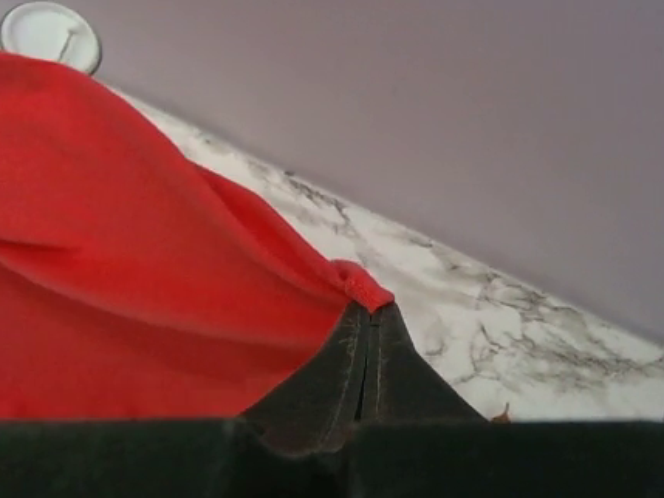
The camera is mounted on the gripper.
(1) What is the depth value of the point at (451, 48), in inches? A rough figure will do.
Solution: Approximately 14 in.
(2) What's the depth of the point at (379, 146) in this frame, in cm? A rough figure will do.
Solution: I'd estimate 49 cm.
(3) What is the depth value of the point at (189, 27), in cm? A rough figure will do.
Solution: About 47 cm.
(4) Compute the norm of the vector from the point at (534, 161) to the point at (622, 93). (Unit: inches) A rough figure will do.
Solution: I get 4 in.
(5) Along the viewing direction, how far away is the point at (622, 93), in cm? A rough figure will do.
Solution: The depth is 33 cm.
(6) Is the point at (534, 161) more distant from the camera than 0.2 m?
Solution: Yes
